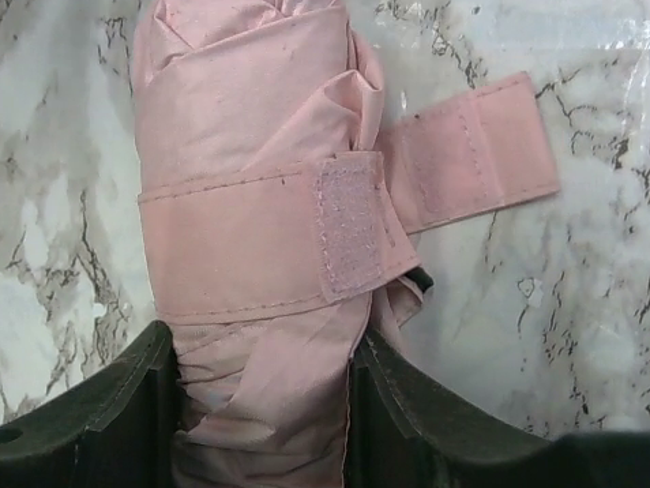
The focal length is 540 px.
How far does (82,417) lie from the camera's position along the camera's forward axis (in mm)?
79

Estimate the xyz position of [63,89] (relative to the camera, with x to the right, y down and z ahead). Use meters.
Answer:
(-0.097, -0.057, 0.194)

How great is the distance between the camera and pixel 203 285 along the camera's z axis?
0.112 m

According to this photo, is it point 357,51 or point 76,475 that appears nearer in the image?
point 76,475

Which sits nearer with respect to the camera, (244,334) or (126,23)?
(244,334)

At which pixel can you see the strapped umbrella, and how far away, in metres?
(252, 139), 0.108 metres

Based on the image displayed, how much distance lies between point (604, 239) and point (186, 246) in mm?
97

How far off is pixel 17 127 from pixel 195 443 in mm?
159

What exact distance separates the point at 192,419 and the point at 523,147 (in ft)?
0.335

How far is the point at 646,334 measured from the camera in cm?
12.7

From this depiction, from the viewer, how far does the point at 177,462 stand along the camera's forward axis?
4.52 inches

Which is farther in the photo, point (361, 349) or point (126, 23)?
point (126, 23)

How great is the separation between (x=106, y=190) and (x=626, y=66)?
0.526 ft

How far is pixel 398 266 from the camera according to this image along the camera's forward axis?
0.122 metres

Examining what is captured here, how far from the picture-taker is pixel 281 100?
10.7 cm

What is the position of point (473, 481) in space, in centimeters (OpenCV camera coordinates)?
(1.3, 2.1, 4.7)

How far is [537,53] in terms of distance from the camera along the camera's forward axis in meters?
0.133

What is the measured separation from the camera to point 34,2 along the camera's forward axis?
0.197 meters
